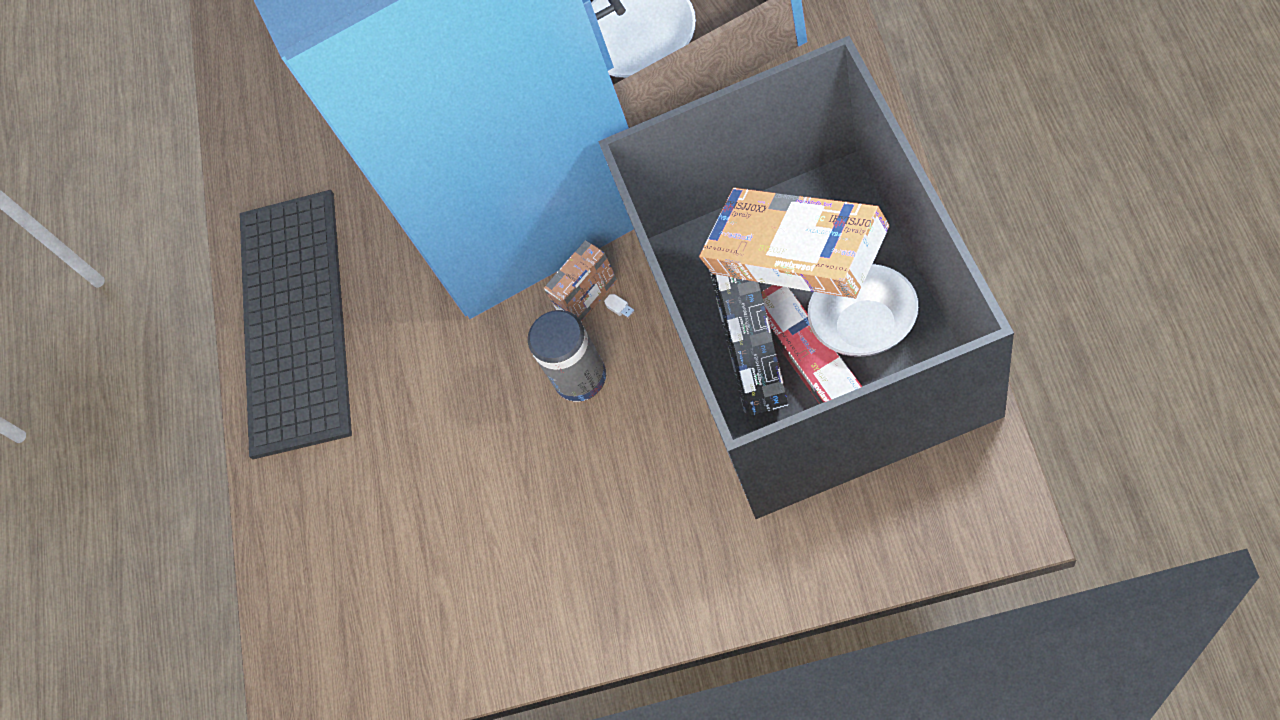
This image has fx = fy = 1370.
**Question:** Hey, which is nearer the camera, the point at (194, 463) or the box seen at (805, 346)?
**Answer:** box seen at (805, 346)

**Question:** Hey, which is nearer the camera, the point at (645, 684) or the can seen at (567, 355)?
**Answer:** can seen at (567, 355)

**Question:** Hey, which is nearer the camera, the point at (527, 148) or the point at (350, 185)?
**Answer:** point at (527, 148)

